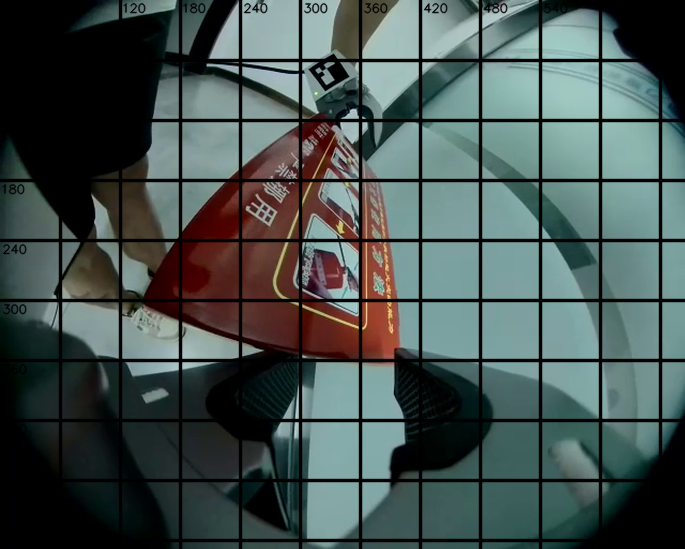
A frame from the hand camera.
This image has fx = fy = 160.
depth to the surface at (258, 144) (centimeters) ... 104.2
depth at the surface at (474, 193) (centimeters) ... 26.3
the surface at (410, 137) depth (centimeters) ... 54.2
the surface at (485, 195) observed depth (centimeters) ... 24.1
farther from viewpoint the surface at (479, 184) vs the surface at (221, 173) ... surface at (221, 173)
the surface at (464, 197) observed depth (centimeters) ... 28.4
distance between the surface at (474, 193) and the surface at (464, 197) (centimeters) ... 2.5
